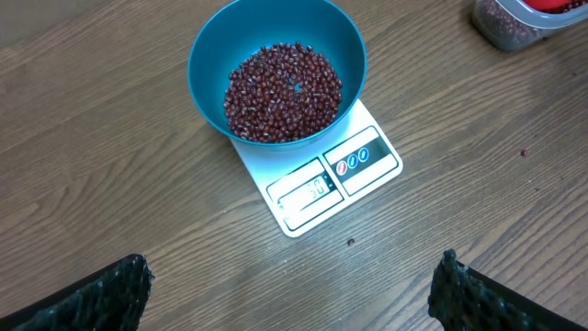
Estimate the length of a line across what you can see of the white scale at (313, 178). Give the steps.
Physical size ≈ 15.1 cm
Opposite edges: (260, 191), (376, 123)
Size in pixels = √((376 − 260)² + (191 − 123)²) = 134 px
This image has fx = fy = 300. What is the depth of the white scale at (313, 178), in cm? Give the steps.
Distance = focal length × physical size ÷ size in pixels = 300 × 15.1 ÷ 134 = 33.8 cm
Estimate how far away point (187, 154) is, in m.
0.36
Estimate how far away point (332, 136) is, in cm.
33.6
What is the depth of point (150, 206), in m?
0.35
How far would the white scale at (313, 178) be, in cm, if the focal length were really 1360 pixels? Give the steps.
Distance = focal length × physical size ÷ size in pixels = 1360 × 15.1 ÷ 134 = 153.3 cm
